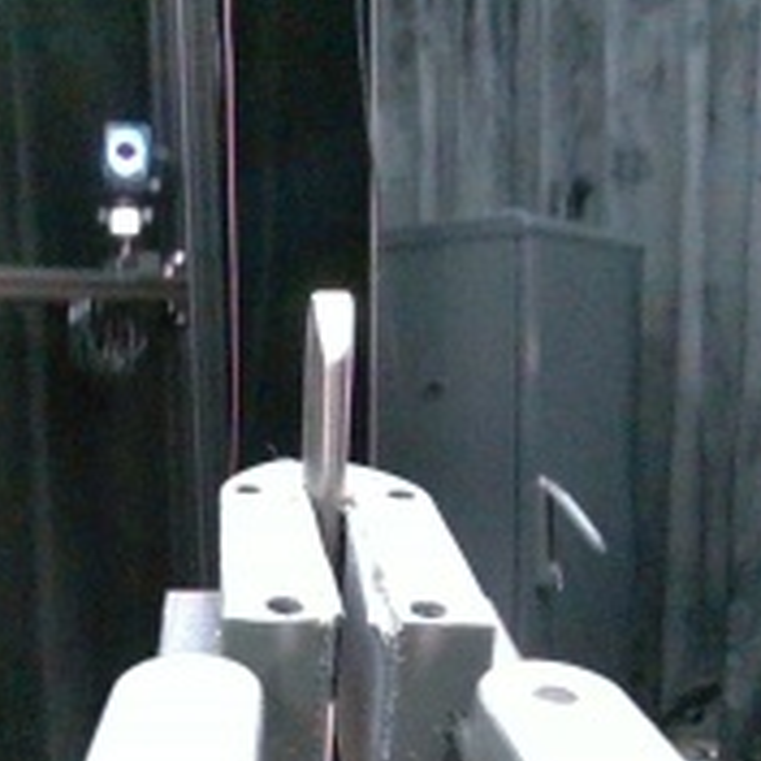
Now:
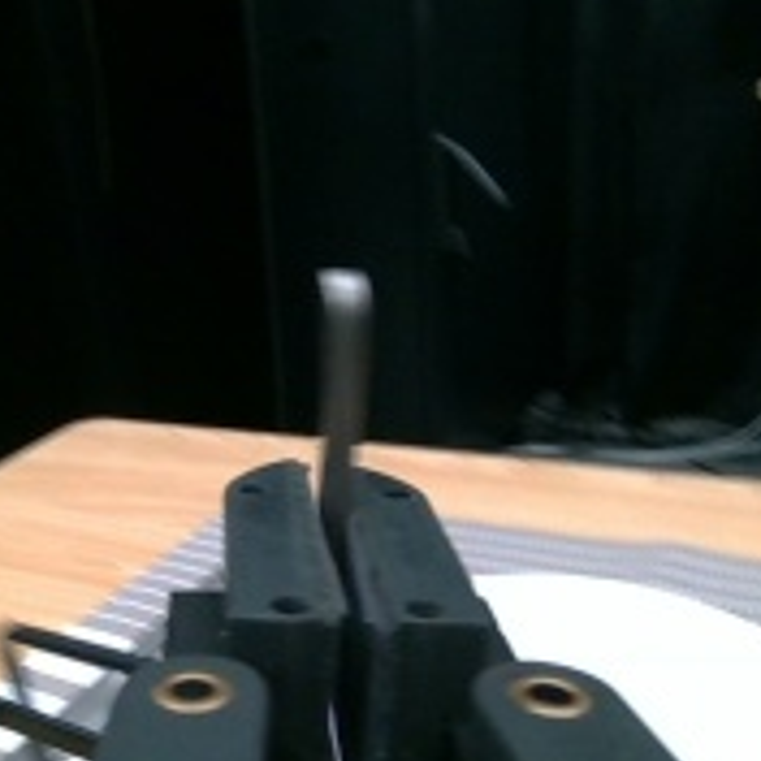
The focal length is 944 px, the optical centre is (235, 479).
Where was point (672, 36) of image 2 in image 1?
out of view
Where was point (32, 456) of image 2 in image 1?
out of view
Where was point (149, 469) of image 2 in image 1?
out of view
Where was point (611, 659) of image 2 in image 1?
out of view
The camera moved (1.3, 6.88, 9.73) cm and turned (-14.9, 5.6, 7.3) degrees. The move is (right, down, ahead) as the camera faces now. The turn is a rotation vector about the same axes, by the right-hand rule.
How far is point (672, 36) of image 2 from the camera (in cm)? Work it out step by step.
Same point in image 1: out of view, so can't triangulate
Depth by eye ≈ 173.0 cm
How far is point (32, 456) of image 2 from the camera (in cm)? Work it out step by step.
Same point in image 1: out of view, so can't triangulate
Depth by eye ≈ 65.6 cm
